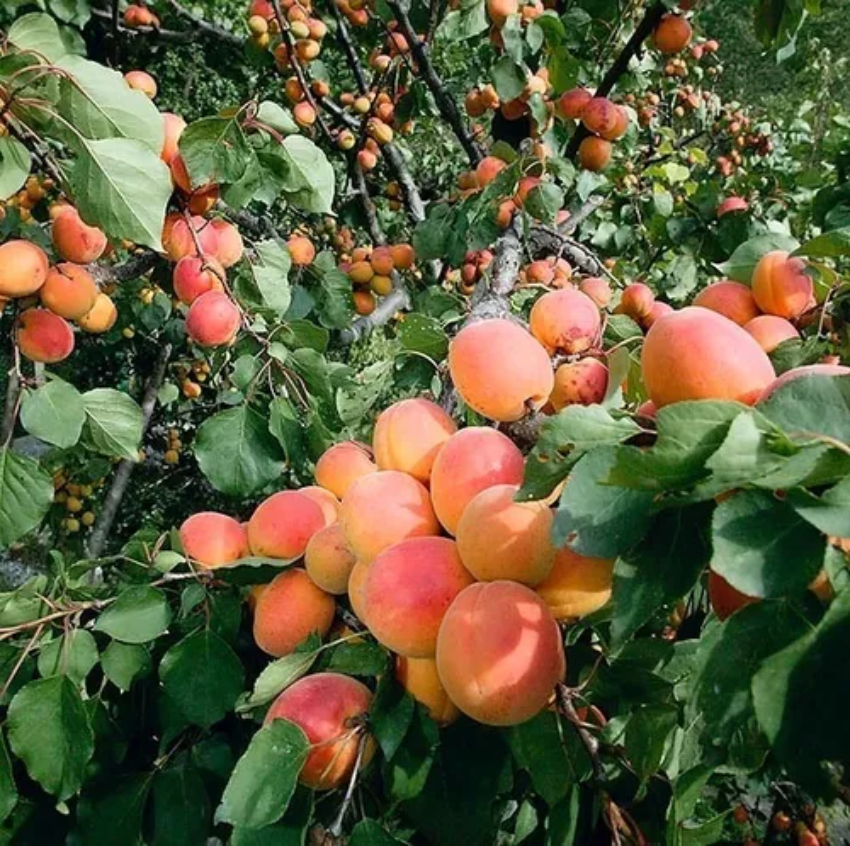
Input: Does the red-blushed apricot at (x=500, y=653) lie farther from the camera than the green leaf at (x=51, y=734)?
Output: No
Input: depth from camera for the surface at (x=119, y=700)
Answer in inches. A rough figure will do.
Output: About 27in
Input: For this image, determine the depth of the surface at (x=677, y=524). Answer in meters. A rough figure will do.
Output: About 0.45m
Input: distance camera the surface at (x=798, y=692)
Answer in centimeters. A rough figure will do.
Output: About 42cm
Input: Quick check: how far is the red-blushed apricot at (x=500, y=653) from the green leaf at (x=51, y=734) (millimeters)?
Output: About 227mm
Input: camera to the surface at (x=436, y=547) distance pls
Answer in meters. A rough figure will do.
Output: About 0.55m
